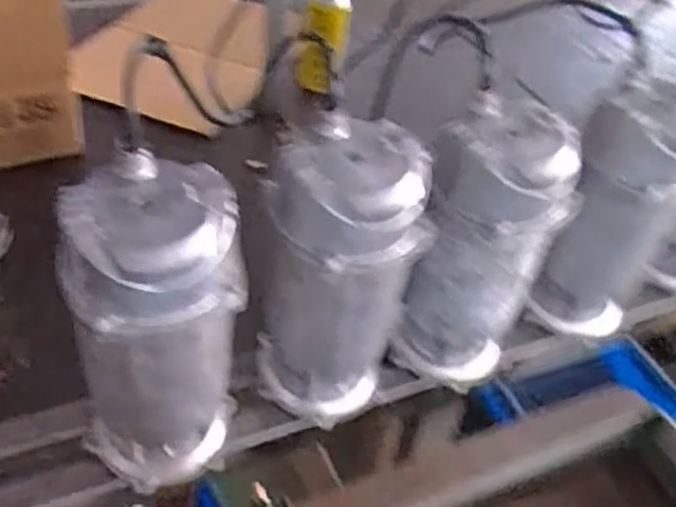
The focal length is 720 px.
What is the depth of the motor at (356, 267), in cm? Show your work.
Edge pixels: (338, 109), (331, 426)
Actual size ≈ 29.4 cm
Size in the image = √((338 - 331)² + (426 - 109)²) = 317 px
Distance from the camera = focal length × actual size / size in the image = 720 × 29.4 / 317 = 66.8 cm
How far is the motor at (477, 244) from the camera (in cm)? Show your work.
Edge pixels: (519, 98), (460, 390)
Actual size ≈ 30.0 cm
Size in the image = √((519 - 460)² + (390 - 98)²) = 298 px
Distance from the camera = focal length × actual size / size in the image = 720 × 30.0 / 298 = 72.5 cm
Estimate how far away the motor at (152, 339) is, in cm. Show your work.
Edge pixels: (138, 146), (177, 484)
Actual size ≈ 28.5 cm
Size in the image = √((177 - 138)² + (484 - 146)²) = 340 px
Distance from the camera = focal length × actual size / size in the image = 720 × 28.5 / 340 = 60.4 cm
